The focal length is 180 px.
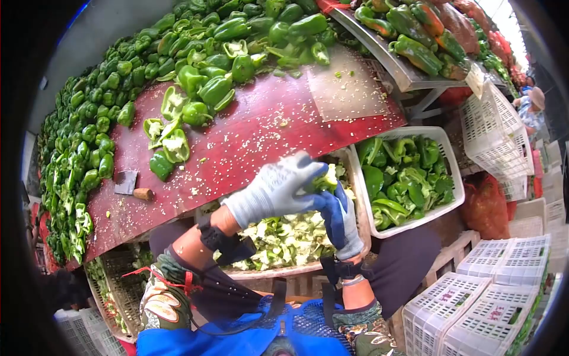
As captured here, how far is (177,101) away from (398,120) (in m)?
0.72

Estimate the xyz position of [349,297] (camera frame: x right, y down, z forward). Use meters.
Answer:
(0.095, 0.218, 0.294)

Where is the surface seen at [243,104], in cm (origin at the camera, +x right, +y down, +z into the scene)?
(-16.7, -23.6, 48.5)

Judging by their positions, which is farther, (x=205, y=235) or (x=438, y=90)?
(x=438, y=90)

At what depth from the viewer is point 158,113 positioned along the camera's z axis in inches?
18.59

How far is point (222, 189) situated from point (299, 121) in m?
0.27

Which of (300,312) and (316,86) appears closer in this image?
(300,312)

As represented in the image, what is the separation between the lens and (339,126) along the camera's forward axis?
48.9cm

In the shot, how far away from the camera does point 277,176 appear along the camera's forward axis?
0.26 m

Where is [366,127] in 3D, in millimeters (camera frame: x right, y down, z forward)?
(194, -167, 498)

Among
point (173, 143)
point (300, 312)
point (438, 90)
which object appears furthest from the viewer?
point (438, 90)

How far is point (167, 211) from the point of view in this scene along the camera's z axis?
0.41 m

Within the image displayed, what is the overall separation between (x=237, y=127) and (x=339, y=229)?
377 mm

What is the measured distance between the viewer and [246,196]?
0.24 meters

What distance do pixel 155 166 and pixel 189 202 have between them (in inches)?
5.88

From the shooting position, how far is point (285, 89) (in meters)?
0.50

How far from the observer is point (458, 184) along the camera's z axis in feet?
1.89

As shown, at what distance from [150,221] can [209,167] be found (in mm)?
260

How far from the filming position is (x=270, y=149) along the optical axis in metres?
0.46

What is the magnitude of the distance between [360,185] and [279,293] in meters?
0.38

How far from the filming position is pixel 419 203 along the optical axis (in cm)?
57.5

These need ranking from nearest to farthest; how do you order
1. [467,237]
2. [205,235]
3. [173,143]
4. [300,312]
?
1. [205,235]
2. [300,312]
3. [173,143]
4. [467,237]

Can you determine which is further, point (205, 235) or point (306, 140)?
point (306, 140)
